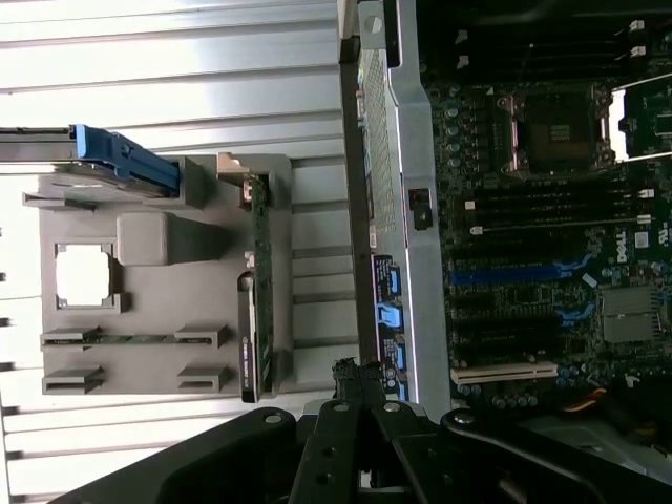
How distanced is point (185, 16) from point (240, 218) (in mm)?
185

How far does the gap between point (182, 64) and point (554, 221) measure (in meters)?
0.348

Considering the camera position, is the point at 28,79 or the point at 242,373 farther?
the point at 28,79

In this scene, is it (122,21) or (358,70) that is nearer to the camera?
(358,70)

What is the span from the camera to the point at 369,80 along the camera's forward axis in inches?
11.02

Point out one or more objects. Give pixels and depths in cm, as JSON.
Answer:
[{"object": "gpu", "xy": [258, 285], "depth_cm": 29.1}]

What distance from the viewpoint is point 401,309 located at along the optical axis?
21.7 cm

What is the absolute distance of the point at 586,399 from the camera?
31.7cm

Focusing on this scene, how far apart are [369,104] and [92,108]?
0.818ft

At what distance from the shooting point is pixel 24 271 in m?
0.364

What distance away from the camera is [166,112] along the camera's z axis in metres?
0.361

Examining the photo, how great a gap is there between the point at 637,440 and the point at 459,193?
0.221 metres

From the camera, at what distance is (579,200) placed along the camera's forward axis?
0.345m

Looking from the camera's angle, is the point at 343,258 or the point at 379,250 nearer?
the point at 379,250

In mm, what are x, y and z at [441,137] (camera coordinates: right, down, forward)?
(88, -100, 342)

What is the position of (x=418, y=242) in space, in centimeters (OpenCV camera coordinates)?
(4.0, -0.7, 19.6)

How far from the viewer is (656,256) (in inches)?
13.78

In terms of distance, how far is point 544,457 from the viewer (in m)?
0.086
